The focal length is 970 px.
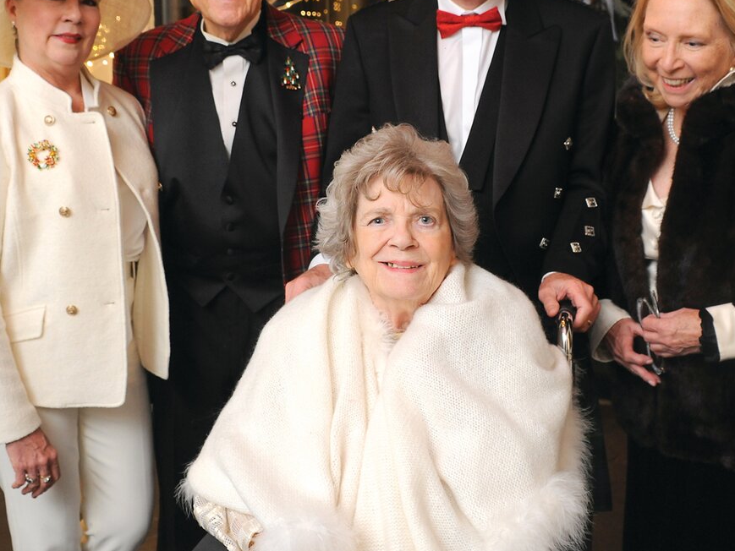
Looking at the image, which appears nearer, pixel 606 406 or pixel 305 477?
pixel 305 477

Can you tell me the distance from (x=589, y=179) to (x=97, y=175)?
1.12m

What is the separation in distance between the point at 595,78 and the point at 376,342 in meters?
0.85

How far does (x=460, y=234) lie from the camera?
6.31ft

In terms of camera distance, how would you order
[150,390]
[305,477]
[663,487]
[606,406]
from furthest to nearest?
1. [606,406]
2. [150,390]
3. [663,487]
4. [305,477]

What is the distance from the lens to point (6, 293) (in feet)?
7.01

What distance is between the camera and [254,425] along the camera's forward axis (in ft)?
5.97

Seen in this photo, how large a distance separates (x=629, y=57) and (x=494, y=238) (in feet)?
1.77

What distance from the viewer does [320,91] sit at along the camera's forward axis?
245 centimetres

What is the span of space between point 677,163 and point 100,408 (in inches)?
57.1

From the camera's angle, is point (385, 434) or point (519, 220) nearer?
point (385, 434)

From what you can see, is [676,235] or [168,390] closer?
[676,235]

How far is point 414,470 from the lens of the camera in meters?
1.71

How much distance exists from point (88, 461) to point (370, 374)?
2.93 ft

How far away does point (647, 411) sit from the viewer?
83.0 inches

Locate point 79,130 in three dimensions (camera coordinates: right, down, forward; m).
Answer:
(-0.65, -0.33, 2.18)

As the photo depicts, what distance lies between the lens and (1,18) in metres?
2.27

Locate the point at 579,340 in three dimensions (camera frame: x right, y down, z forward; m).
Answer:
(0.48, 0.14, 2.17)

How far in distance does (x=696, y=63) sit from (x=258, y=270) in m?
1.14

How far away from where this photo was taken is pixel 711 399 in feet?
6.61

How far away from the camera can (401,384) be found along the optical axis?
70.0 inches

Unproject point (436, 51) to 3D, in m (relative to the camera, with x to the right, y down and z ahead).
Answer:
(0.16, -0.51, 2.19)

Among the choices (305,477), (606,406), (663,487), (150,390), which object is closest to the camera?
(305,477)
